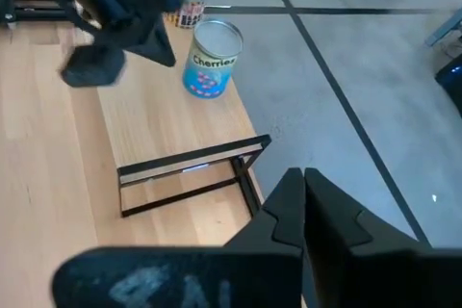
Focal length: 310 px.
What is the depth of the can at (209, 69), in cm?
43.9
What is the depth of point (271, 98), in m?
1.865
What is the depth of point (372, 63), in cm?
245.2
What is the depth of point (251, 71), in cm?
191.5
